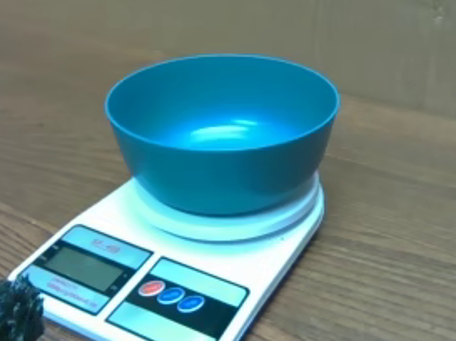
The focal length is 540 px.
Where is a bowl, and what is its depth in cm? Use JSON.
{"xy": [219, 116], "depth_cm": 47.1}
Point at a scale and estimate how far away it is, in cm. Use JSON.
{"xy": [156, 278], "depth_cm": 33.7}
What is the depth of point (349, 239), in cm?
41.3
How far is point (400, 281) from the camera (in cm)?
37.6
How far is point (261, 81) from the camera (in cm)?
46.7
